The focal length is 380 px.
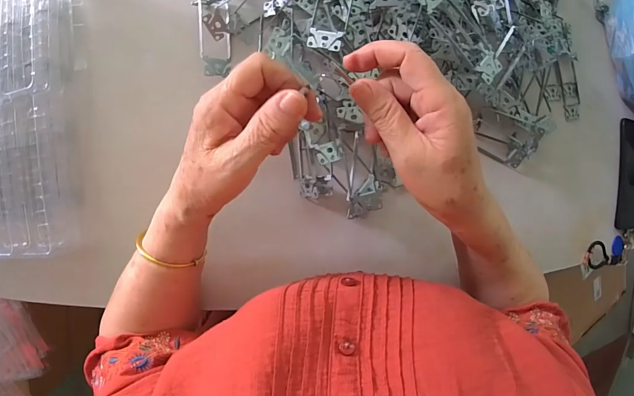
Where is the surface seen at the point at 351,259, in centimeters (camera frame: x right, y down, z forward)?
(4.0, 6.7, 41.3)

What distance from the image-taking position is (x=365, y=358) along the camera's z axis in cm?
25.8

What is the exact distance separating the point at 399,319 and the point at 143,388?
0.669 ft

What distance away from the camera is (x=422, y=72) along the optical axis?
23.4 cm

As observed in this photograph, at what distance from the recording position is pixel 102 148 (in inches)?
14.38

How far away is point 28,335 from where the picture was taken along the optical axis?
1.827ft

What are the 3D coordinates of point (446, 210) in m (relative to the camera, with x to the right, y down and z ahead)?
(0.093, 0.009, 0.254)

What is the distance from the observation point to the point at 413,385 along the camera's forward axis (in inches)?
9.22

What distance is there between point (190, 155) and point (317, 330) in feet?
0.513

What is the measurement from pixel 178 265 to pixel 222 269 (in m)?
0.092

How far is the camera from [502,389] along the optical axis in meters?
0.220

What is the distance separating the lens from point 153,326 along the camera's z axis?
326 millimetres

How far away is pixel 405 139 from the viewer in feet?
0.805

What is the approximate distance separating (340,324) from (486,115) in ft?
0.970

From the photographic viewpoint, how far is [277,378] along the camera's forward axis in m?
0.229

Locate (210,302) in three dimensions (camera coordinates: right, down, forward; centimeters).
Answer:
(-11.5, 11.8, 39.7)
